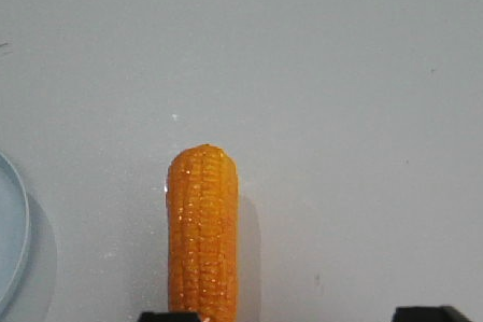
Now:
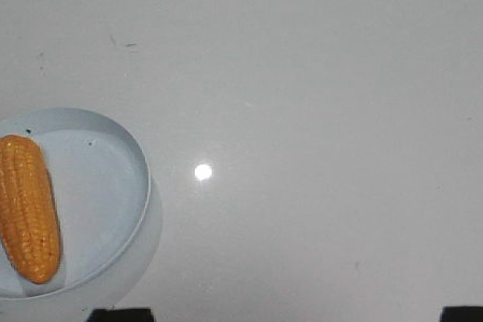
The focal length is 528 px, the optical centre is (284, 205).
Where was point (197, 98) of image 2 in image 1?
[90, 98]
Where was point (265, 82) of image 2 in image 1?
[175, 66]
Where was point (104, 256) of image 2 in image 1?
out of view
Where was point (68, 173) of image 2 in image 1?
out of view
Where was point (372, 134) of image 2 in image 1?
[316, 109]
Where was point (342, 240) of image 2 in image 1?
[294, 251]
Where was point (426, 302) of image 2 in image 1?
hidden
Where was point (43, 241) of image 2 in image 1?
out of view
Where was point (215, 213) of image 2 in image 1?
[125, 241]
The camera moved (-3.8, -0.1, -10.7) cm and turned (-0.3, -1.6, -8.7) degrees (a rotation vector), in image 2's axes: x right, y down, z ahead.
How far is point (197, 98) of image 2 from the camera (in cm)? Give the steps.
In image 1: (90, 98)
Lens distortion: small
Without the rotation = (90, 98) rotated by (0.3, 1.6, 8.7) degrees = (125, 69)
Parallax in x = 125 - 197 = -72 px
Pixels from centre = 125 - 284 = -159 px
Depth = (focal length * move right - pixels from centre * move ahead) / parallax = (528 * (-3.8) - (-159) * (-10.7)) / (-72) = (-2006.4 - 1701.3) / (-72) = -3707.7 / (-72) = 51.5 cm
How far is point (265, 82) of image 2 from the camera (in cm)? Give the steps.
In image 1: (175, 66)
Lens distortion: small
Without the rotation = (175, 66) rotated by (0.3, 1.6, 8.7) degrees = (212, 50)
Parallax in x = 212 - 265 = -53 px
Pixels from centre = 212 - 284 = -72 px
Depth = (focal length * move right - pixels from centre * move ahead) / parallax = (528 * (-3.8) - (-72) * (-10.7)) / (-53) = (-2006.4 - 770.4) / (-53) = -2776.8 / (-53) = 52.4 cm
